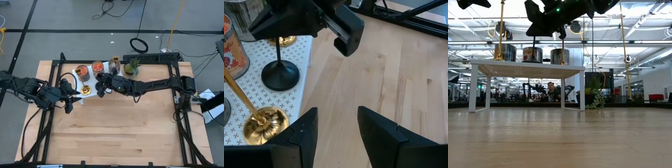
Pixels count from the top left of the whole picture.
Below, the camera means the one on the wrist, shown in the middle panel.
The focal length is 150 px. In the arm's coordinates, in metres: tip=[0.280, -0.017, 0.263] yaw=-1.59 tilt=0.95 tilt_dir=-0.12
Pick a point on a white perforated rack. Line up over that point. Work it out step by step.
White perforated rack: pixel (298, 52)
Going straight down, the gripper lands at: (310, 162)
Error right in the image ≈ -0.045 m
Error up in the image ≈ 0.192 m
Image right, in the arm's axes = (cos(yaw), sin(yaw)) = (cos(-1.59), sin(-1.59)) = (-0.019, -1.000)
Image up, in the arm's axes = (-sin(yaw), cos(yaw)) = (1.000, -0.019)
Move = error right × image right + error up × image up = -0.045 × (-0.019, -1.000) + 0.192 × (1.000, -0.019) = (0.193, 0.041) m
New position = tip + move = (0.280, -0.017) + (0.193, 0.041) = (0.473, 0.024) m
Distance to move = √(0.193² + 0.041²) = 0.197 m
Lined up to begin with (within 0.02 m)? 0.197 ≥ 0.02, so no
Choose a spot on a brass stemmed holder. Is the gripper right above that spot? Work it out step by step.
Brass stemmed holder: pixel (265, 123)
Going straight down, the gripper lands at: (310, 162)
Error right in the image ≈ -0.077 m
Error up in the image ≈ 0.030 m
Image right, in the arm's axes = (cos(yaw), sin(yaw)) = (cos(-1.59), sin(-1.59)) = (-0.019, -1.000)
Image up, in the arm's axes = (-sin(yaw), cos(yaw)) = (1.000, -0.019)
Move = error right × image right + error up × image up = -0.077 × (-0.019, -1.000) + 0.030 × (1.000, -0.019) = (0.031, 0.076) m
New position = tip + move = (0.280, -0.017) + (0.031, 0.076) = (0.311, 0.059) m
Distance to move = √(0.031² + 0.076²) = 0.082 m
Lined up (within 0.02 m)? 0.082 ≥ 0.02, so no
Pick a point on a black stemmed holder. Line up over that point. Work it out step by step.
Black stemmed holder: pixel (280, 74)
Going straight down, the gripper lands at: (310, 162)
Error right in the image ≈ -0.068 m
Error up in the image ≈ 0.116 m
Image right, in the arm's axes = (cos(yaw), sin(yaw)) = (cos(-1.59), sin(-1.59)) = (-0.019, -1.000)
Image up, in the arm's axes = (-sin(yaw), cos(yaw)) = (1.000, -0.019)
Move = error right × image right + error up × image up = -0.068 × (-0.019, -1.000) + 0.116 × (1.000, -0.019) = (0.117, 0.066) m
New position = tip + move = (0.280, -0.017) + (0.117, 0.066) = (0.397, 0.049) m
Distance to move = √(0.117² + 0.066²) = 0.134 m
Lined up to begin with (within 0.02 m)? 0.134 ≥ 0.02, so no
